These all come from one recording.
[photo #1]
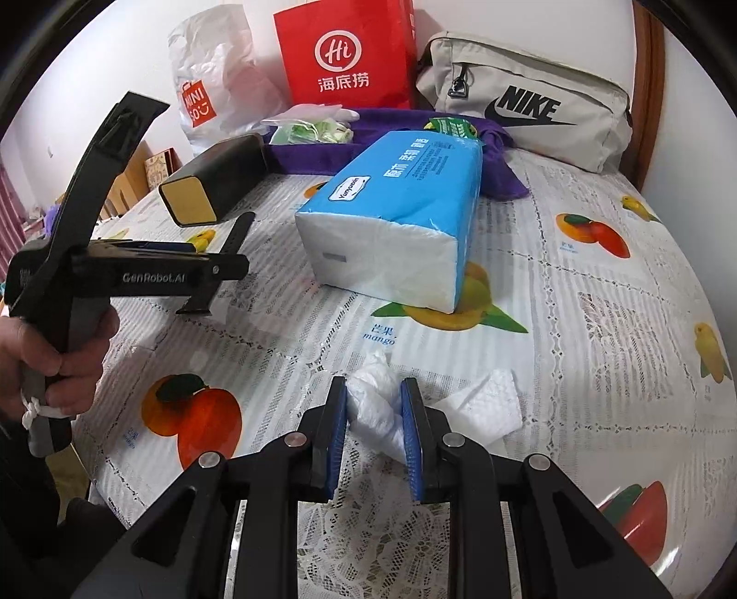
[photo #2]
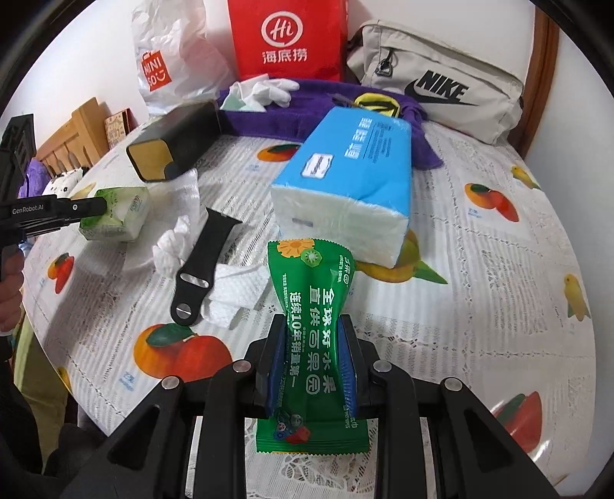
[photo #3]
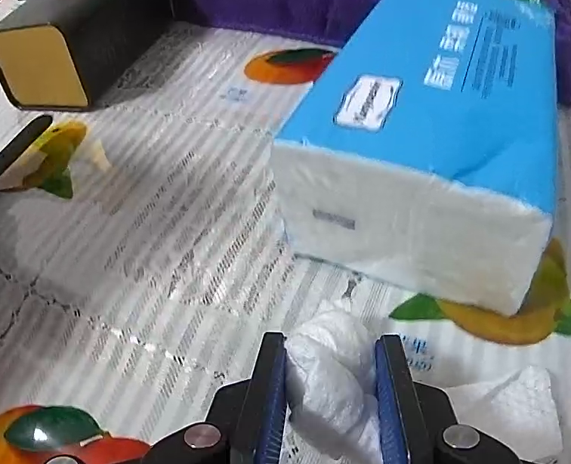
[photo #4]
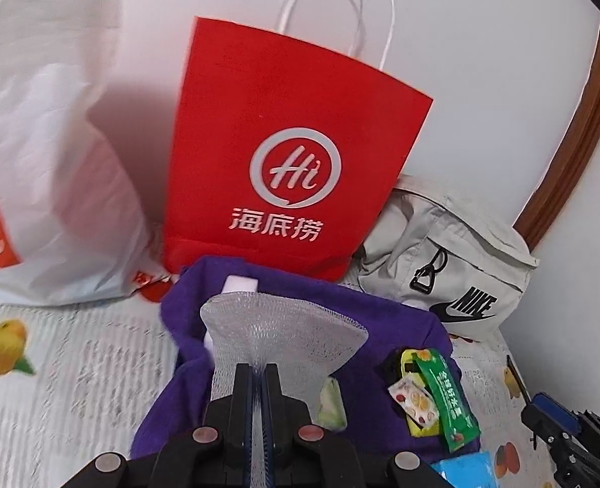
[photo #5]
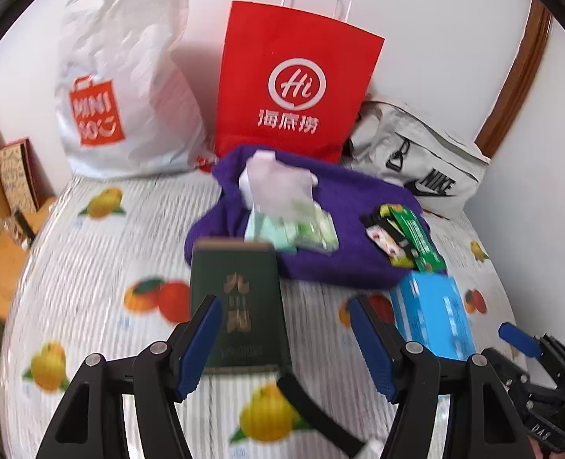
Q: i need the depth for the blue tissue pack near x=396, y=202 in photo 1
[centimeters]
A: 13.4 cm
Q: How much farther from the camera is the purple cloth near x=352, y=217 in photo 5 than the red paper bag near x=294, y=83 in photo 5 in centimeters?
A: 6.8 cm
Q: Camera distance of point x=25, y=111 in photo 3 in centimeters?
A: 27.6 cm
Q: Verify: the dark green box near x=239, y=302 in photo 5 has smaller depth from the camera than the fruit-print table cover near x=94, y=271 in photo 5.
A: yes
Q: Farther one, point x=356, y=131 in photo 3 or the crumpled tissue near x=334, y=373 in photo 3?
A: point x=356, y=131 in photo 3
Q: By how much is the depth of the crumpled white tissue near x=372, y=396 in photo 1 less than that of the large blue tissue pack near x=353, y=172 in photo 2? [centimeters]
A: 3.7 cm
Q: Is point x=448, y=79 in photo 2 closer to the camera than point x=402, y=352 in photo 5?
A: no
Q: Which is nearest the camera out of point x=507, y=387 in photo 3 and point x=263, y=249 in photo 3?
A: point x=507, y=387 in photo 3
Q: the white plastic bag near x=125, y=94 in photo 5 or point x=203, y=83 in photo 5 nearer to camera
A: the white plastic bag near x=125, y=94 in photo 5
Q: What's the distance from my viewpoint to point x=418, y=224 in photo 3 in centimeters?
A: 13.7 cm
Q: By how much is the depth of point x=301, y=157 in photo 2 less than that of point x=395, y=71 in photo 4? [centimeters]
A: 20.4 cm
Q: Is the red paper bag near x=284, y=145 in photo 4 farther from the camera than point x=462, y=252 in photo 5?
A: no
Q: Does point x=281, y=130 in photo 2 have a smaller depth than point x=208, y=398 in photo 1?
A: no
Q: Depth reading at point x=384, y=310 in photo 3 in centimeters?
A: 15.8 cm
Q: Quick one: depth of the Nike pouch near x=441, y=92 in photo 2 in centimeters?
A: 29.2 cm
